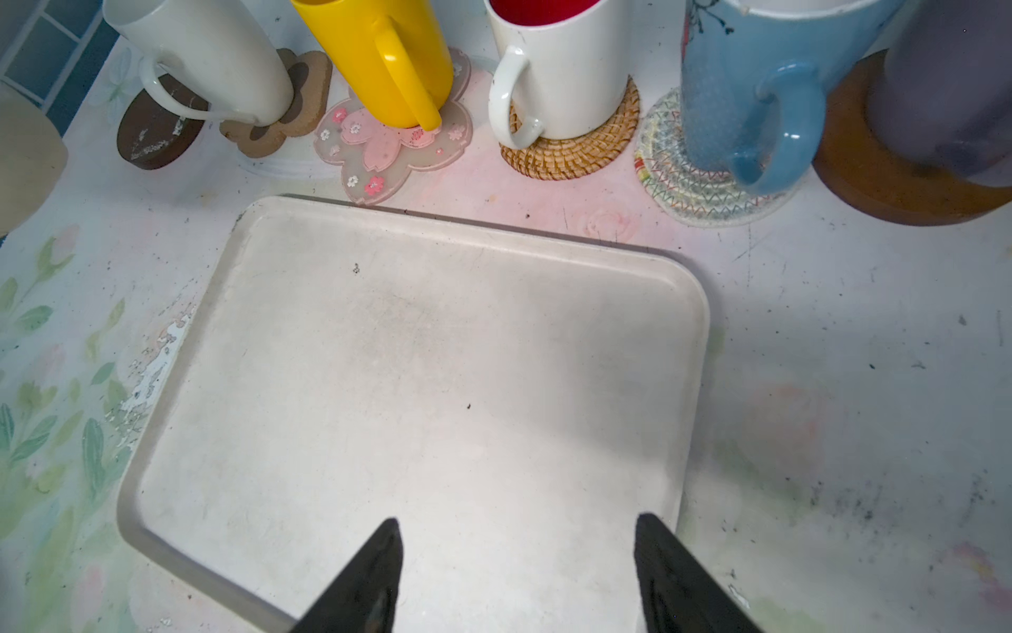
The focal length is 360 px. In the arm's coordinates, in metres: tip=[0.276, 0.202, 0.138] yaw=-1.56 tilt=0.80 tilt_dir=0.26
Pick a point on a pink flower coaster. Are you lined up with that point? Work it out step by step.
Pink flower coaster: at (378, 159)
Going straight down, the gripper lands at: (564, 487)
Offset right in the picture: about -0.151 m
Offset up in the picture: about 0.244 m
Picture right, in the arm's axes = (cos(yaw), sin(yaw)) = (cos(-1.56), sin(-1.56)) = (0.011, -1.000)
Picture up, in the arm's axes = (-sin(yaw), cos(yaw)) = (1.000, 0.011)
Move = offset right * picture right + offset up * picture up = -0.151 * (0.011, -1.000) + 0.244 * (1.000, 0.011) = (0.242, 0.154) m
Target = tip + move = (0.276, 0.202) + (0.242, 0.154) = (0.518, 0.356) m
Distance to move = sqrt(0.242^2 + 0.154^2) = 0.287 m
Lined up (within 0.02 m)? 0.287 >= 0.02, so no
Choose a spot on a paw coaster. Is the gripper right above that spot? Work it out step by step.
Paw coaster: at (262, 135)
Going straight down, the gripper lands at: (564, 487)
Offset right in the picture: about -0.282 m
Offset up in the picture: about 0.293 m
Picture right, in the arm's axes = (cos(yaw), sin(yaw)) = (cos(-1.56), sin(-1.56)) = (0.011, -1.000)
Picture up, in the arm's axes = (-sin(yaw), cos(yaw)) = (1.000, 0.011)
Move = offset right * picture right + offset up * picture up = -0.282 * (0.011, -1.000) + 0.293 * (1.000, 0.011) = (0.290, 0.285) m
Target = tip + move = (0.276, 0.202) + (0.290, 0.285) = (0.566, 0.487) m
Distance to move = sqrt(0.290^2 + 0.285^2) = 0.407 m
Lined up (within 0.02 m)? 0.407 >= 0.02, so no
